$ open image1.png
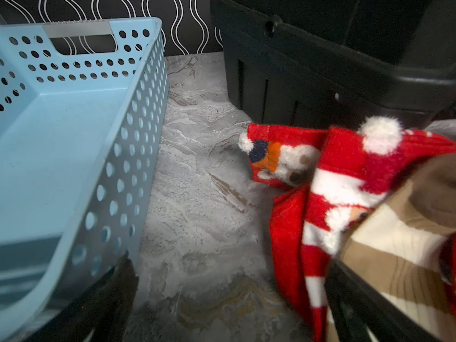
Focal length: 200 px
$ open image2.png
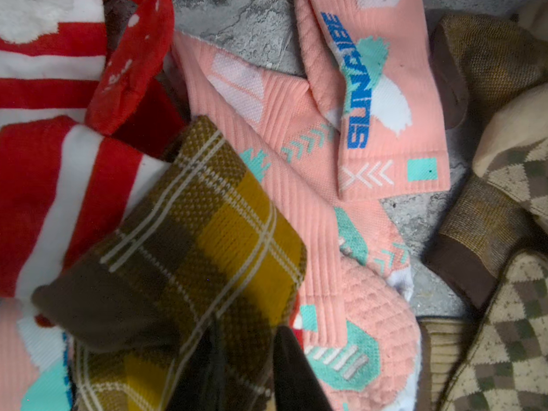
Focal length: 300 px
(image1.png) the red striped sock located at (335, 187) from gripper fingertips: 2.7 in
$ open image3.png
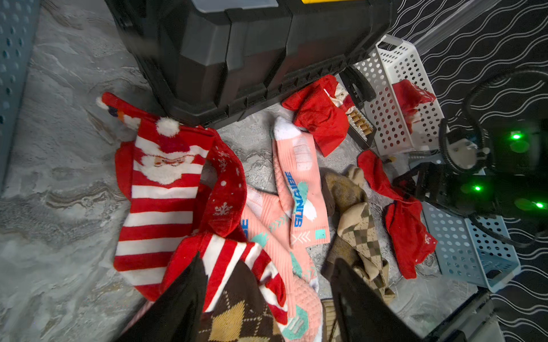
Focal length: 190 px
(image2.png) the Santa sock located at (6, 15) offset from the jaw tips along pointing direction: 4.3 in
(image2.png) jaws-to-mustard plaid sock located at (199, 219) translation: 0.7 in left, 1.1 in up, 1.0 in forward
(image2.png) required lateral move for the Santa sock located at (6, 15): left
